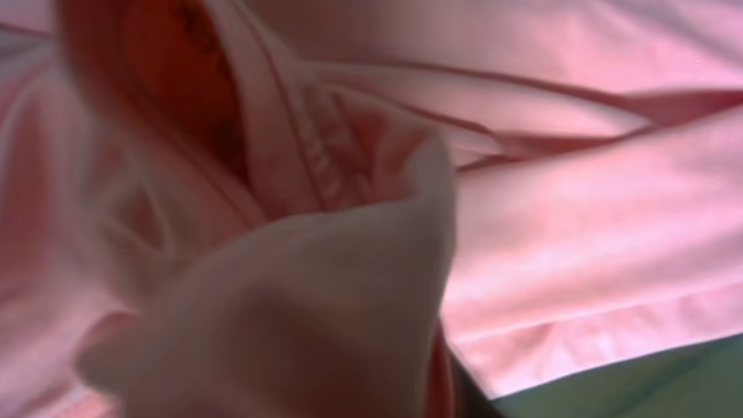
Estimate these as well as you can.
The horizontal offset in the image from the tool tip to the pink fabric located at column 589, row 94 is 73 mm to the right.
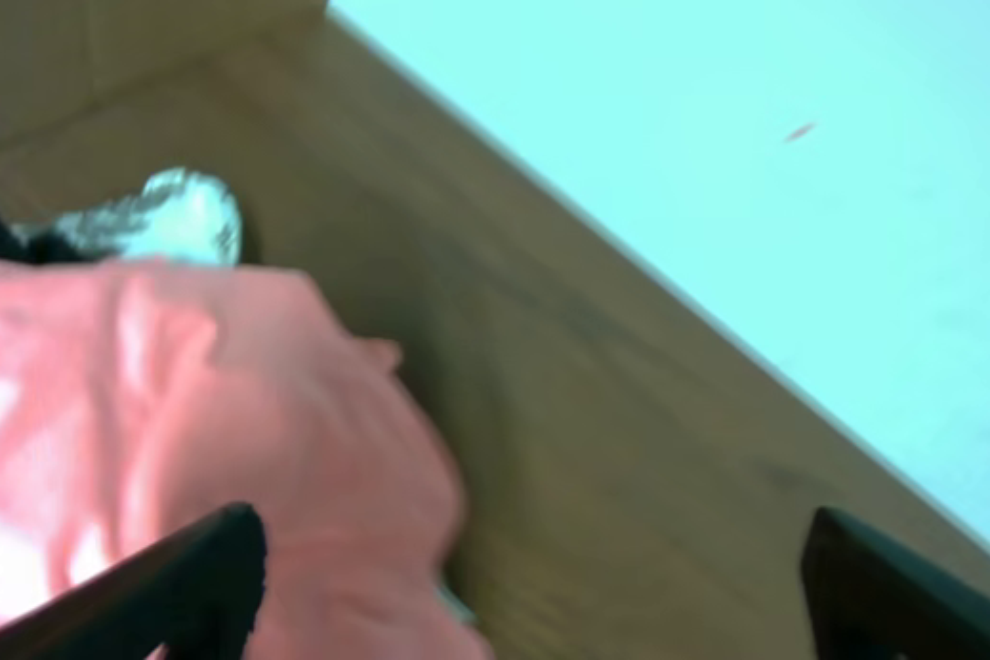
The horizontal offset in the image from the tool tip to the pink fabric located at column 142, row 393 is 120 mm to the left.
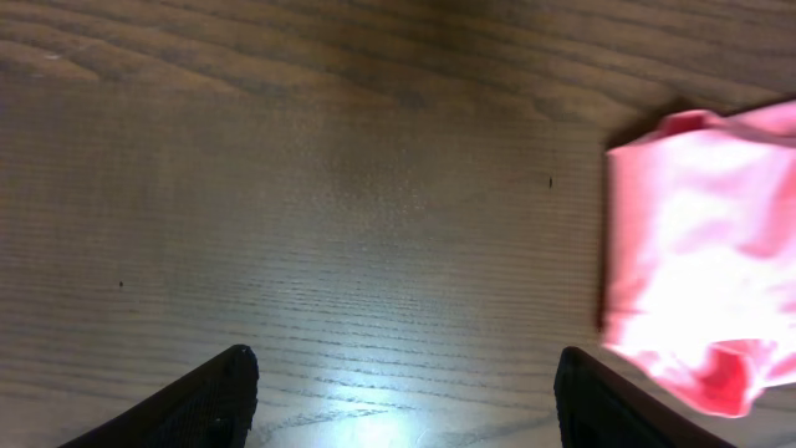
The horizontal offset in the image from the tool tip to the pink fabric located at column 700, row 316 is 186 mm to the right.
